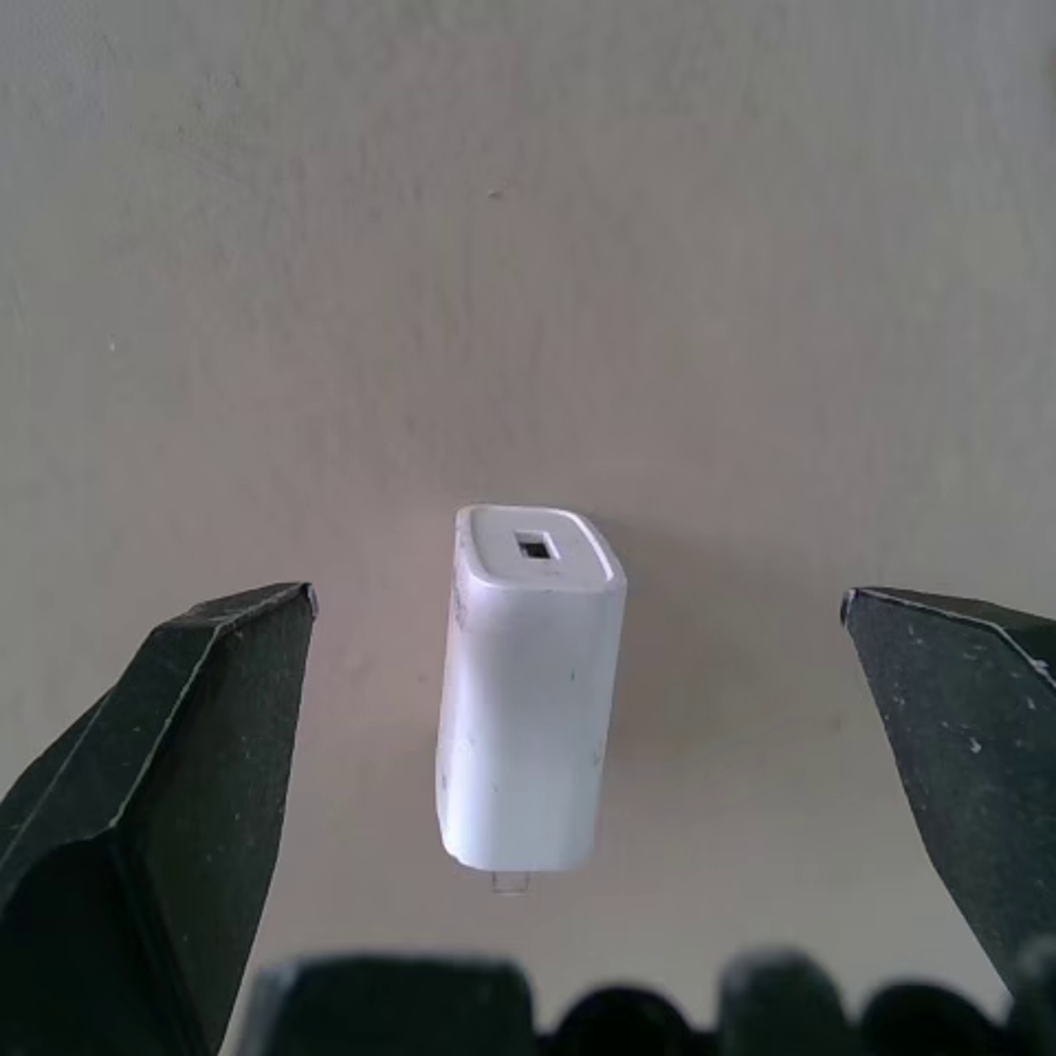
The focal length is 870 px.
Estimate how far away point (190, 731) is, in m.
0.067
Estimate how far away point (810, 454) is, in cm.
16.0
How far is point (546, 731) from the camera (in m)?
0.126
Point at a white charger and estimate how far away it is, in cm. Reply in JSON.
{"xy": [531, 687], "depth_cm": 12.3}
